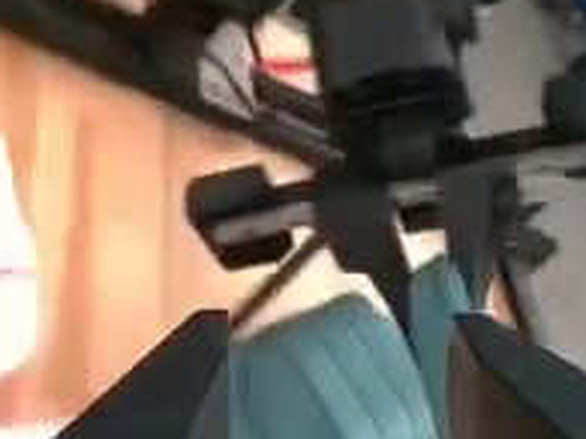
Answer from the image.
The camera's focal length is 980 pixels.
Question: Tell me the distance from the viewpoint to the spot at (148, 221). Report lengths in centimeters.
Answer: Approx. 65.6 cm.

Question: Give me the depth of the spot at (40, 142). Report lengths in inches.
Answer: Approx. 25.2 in.

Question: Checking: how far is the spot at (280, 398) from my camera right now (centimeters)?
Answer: Approx. 51.5 cm.

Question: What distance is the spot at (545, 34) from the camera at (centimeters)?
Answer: Approx. 387.7 cm.

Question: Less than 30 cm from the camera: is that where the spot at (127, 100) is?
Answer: No.

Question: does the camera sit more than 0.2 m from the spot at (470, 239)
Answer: Yes.

